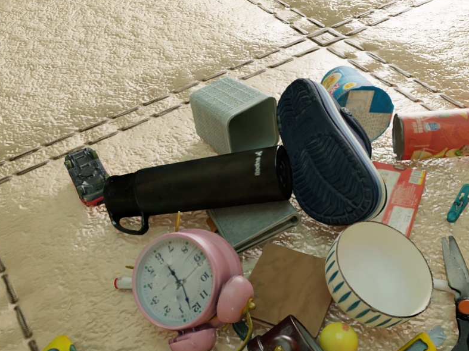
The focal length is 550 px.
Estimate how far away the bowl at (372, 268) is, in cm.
59.3
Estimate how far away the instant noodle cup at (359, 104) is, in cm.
82.9
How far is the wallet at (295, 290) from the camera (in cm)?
62.6
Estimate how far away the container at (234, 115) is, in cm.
82.2
